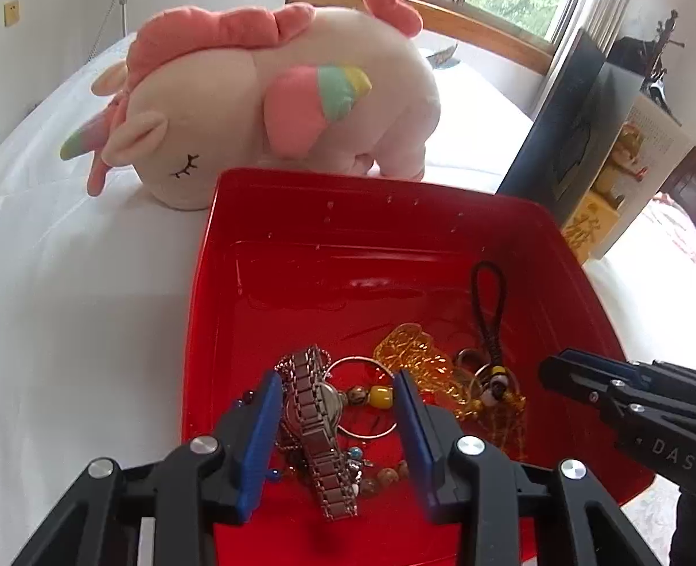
Tell me whether point (556, 93) is closer to the camera than the metal watch located at (318, 423). Return a boolean. -> False
What is the direct line distance between the red tray located at (277, 217) and the metal watch located at (318, 423), in inches? Just the number. -> 5.6
Give me the range from the camera to the red tray located at (277, 217). (Unit: inches) Just the number. -> 9.4
